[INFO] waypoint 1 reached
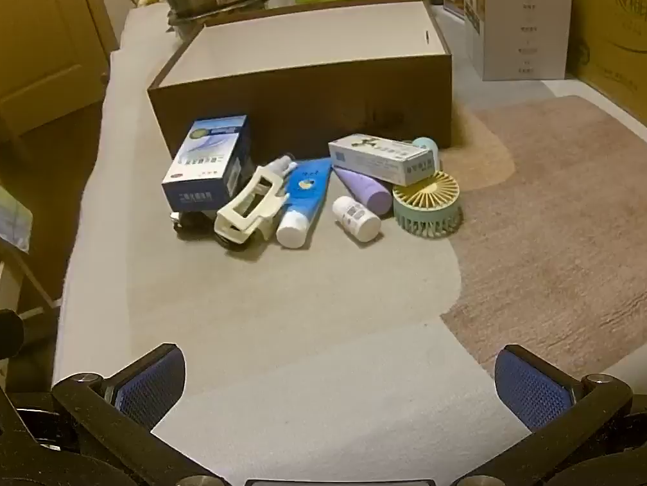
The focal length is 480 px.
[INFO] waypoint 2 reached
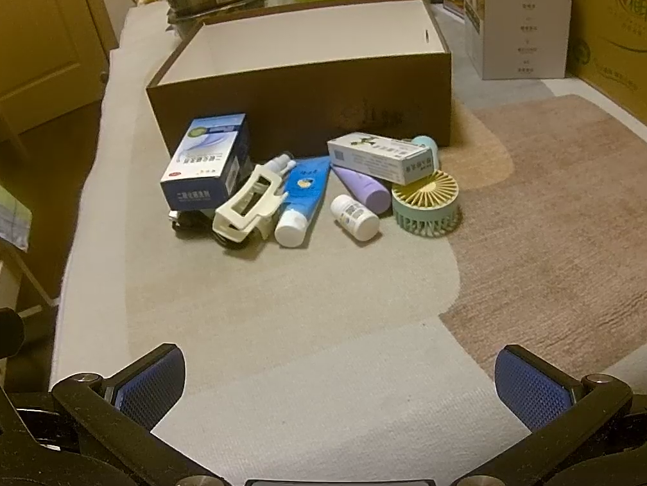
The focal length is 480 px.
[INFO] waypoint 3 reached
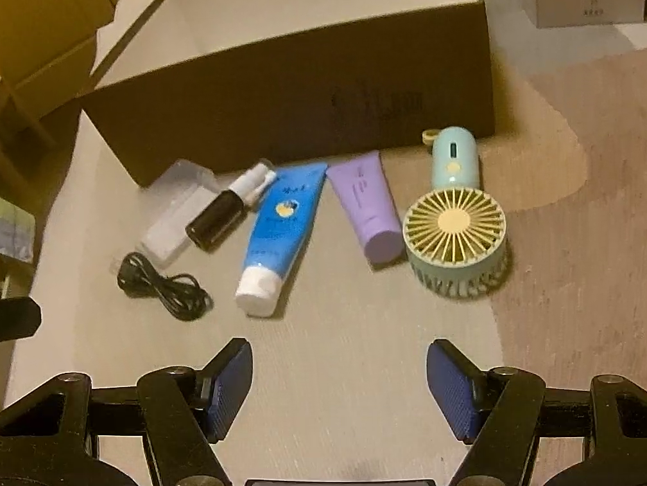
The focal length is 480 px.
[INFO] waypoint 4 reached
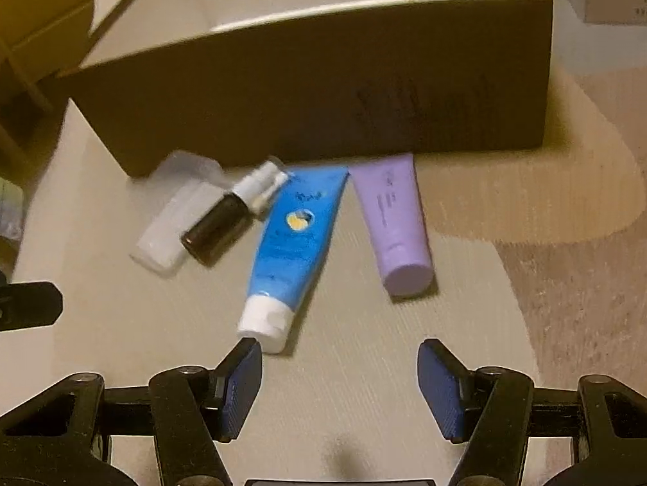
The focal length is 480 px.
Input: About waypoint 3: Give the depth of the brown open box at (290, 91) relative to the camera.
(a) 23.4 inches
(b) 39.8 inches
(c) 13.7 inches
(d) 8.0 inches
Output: c
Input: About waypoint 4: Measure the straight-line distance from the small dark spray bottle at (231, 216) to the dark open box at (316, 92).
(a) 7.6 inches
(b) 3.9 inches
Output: b
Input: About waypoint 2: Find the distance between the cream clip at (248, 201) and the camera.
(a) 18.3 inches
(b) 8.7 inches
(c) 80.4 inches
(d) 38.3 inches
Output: a
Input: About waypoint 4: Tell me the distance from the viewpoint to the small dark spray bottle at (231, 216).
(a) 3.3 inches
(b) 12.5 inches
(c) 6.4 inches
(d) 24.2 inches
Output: b
